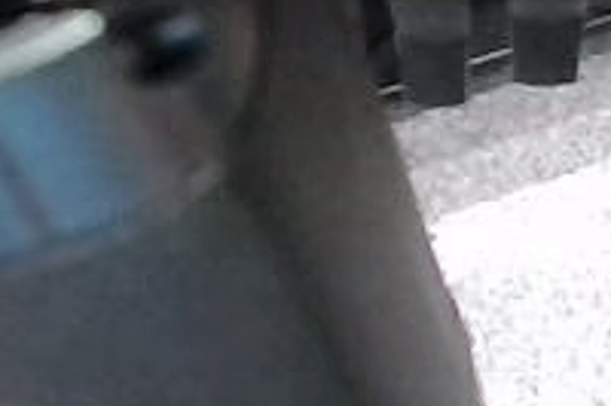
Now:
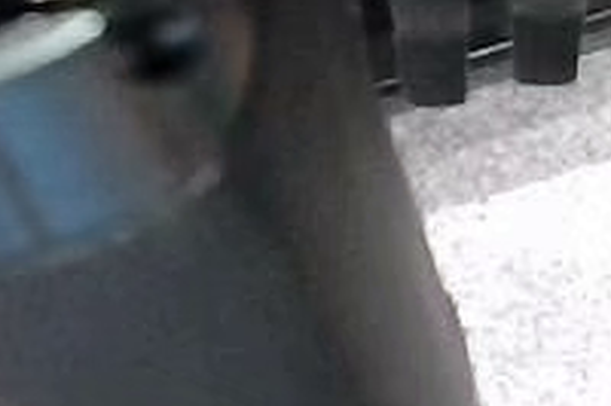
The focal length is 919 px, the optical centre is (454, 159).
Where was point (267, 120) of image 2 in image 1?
on the gripper
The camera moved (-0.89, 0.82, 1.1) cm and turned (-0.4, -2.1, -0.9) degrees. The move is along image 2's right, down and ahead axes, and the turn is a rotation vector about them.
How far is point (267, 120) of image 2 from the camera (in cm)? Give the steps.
In image 1: it moves with the camera, so can't triangulate
Depth by eye ≈ 6.3 cm
